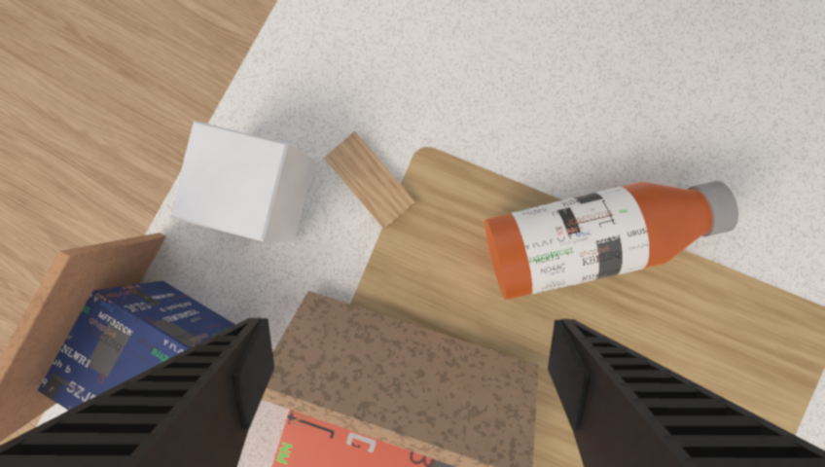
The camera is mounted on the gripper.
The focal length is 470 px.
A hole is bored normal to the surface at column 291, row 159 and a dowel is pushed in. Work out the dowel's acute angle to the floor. 0°.
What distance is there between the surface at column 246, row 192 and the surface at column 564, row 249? 18 cm.
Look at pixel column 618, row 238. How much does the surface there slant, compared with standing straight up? 83°.
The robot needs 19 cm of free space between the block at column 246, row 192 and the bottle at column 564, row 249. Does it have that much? No.
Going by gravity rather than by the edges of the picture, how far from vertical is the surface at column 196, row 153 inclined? 90°.
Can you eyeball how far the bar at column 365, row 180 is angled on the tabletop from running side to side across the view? 50°.
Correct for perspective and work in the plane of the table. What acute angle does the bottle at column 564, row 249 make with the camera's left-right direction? 13°.
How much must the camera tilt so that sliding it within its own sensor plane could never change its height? 4°.
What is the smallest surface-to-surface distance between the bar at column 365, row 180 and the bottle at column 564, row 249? 5 cm.
